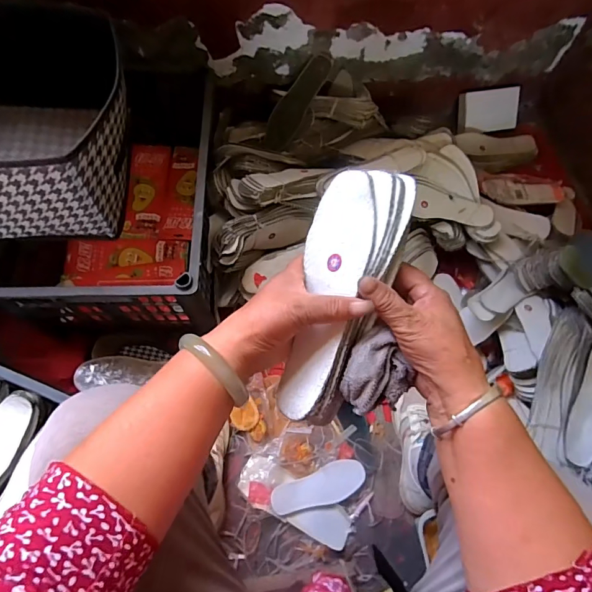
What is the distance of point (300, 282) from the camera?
35.5 centimetres

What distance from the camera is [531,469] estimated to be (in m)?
0.282

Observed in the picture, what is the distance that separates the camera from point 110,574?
258mm

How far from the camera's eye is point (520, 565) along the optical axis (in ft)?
0.872

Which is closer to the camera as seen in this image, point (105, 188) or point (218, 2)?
point (105, 188)

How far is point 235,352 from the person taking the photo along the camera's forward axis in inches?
12.36

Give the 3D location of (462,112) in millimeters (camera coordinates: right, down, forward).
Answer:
(454, -500, 1093)

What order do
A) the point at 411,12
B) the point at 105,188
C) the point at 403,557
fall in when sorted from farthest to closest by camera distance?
1. the point at 411,12
2. the point at 403,557
3. the point at 105,188

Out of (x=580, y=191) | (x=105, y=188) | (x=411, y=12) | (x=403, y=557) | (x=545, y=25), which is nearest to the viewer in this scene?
(x=105, y=188)

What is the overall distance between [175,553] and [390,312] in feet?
0.961

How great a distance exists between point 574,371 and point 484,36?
2.570ft

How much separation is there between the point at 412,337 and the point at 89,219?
502 mm

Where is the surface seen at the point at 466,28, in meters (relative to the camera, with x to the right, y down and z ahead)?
(0.392, -0.613, 0.921)

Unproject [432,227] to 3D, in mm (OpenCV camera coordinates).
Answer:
(298, -150, 879)

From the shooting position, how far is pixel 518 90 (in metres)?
1.078

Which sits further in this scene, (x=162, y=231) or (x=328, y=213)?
(x=162, y=231)

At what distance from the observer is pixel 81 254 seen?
83.4 centimetres

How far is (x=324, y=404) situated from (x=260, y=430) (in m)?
0.474

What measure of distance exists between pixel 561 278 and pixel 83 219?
2.754ft

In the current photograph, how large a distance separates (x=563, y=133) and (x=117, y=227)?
1159mm

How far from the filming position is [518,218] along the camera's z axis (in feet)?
2.953

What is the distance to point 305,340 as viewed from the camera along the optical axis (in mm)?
360

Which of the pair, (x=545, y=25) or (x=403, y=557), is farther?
(x=545, y=25)
